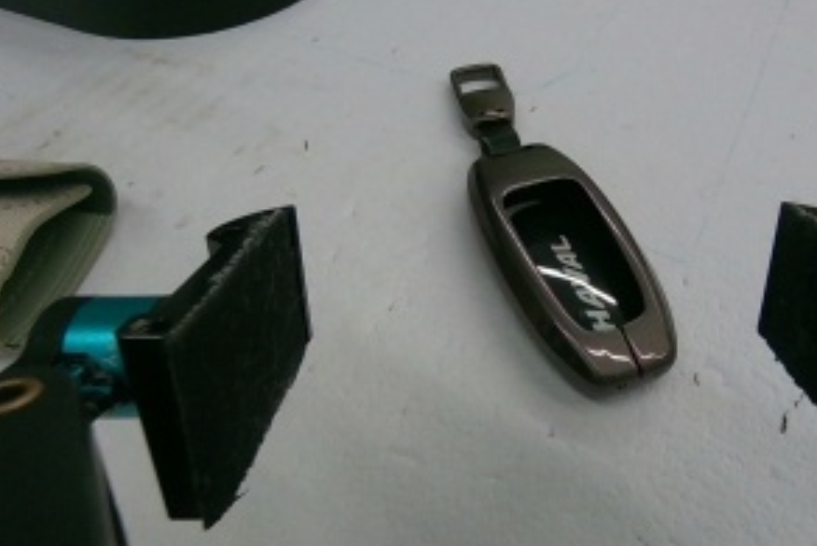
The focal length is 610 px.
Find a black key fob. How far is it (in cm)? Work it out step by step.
Location: (574, 270)
Edge pixels: (495, 257), (602, 196)
Apparent size = sqrt((602 - 495)**2 + (257 - 196)**2) = 123 px
Real size ~ 3.7 cm
Distance = focal length * real size / apparent size = 610 * 3.7 / 123 = 18.3 cm
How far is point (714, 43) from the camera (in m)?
0.265
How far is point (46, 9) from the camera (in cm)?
27.8
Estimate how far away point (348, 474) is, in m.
0.142
